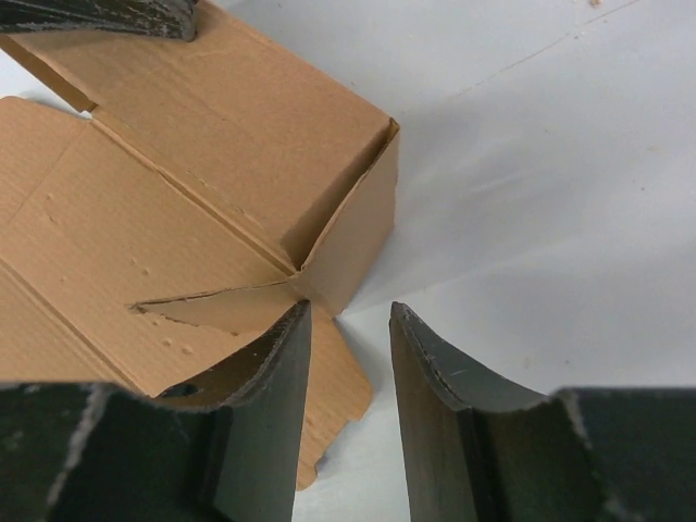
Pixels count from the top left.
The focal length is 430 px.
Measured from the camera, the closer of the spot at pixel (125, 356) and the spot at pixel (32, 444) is the spot at pixel (32, 444).
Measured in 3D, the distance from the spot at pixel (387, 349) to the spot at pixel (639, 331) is 11.8 cm.
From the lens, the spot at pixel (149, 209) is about 23.8 cm away.
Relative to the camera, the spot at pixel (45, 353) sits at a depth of 23.0 cm.
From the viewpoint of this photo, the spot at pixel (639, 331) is 20.0 cm away.
